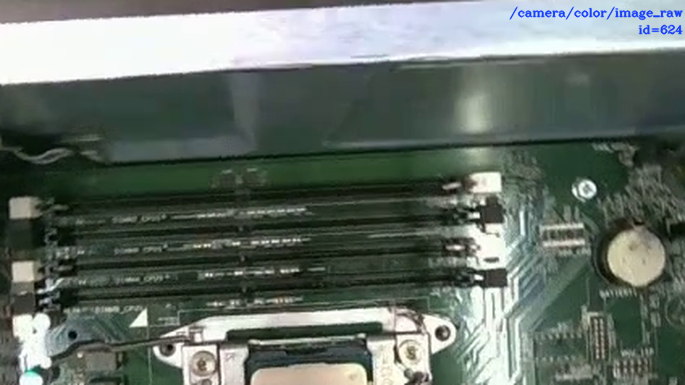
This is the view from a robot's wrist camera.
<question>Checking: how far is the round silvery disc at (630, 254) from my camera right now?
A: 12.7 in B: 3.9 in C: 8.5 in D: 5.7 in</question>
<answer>C: 8.5 in</answer>
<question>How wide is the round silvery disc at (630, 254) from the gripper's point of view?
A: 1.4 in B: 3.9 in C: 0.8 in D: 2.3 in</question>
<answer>C: 0.8 in</answer>
